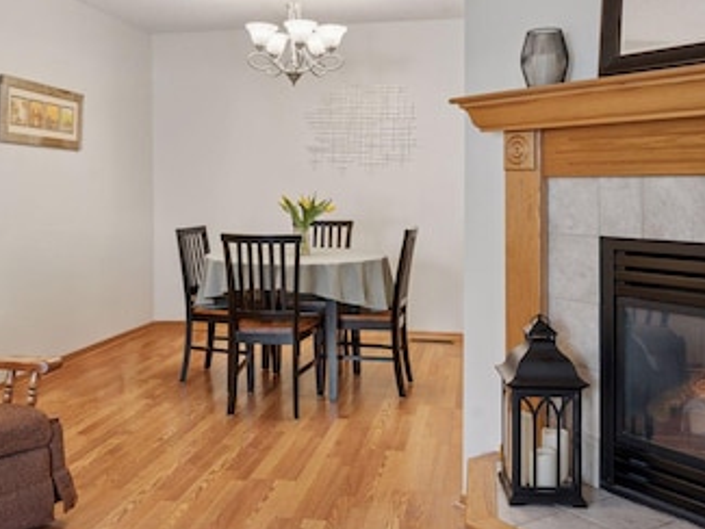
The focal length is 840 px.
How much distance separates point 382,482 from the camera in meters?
3.36

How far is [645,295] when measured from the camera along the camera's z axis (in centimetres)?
240

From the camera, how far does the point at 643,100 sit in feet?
7.16

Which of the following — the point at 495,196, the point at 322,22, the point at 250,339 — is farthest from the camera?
the point at 322,22

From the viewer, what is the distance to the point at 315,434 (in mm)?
3986

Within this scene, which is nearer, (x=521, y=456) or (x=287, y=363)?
(x=521, y=456)

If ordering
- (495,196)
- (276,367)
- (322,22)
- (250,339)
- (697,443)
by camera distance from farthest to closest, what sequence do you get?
1. (322,22)
2. (276,367)
3. (250,339)
4. (495,196)
5. (697,443)

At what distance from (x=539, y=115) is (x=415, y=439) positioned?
1915 millimetres

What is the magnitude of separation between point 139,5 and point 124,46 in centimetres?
69

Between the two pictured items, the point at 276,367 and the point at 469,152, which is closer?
the point at 469,152

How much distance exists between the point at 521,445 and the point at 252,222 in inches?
177

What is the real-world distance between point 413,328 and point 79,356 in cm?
247

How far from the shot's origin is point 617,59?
2.34 metres

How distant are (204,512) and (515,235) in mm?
1463

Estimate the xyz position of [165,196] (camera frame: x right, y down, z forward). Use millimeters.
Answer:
(-1545, -566, 6800)

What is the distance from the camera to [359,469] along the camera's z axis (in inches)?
138

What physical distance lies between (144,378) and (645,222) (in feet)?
11.5

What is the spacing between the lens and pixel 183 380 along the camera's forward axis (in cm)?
494

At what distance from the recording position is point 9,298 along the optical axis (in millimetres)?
4796

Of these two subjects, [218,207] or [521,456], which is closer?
[521,456]

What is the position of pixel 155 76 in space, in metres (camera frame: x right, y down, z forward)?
(-1.64, -1.55, 6.74)

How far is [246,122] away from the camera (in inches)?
260

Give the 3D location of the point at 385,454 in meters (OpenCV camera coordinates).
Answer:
(0.13, 0.81, 3.71)
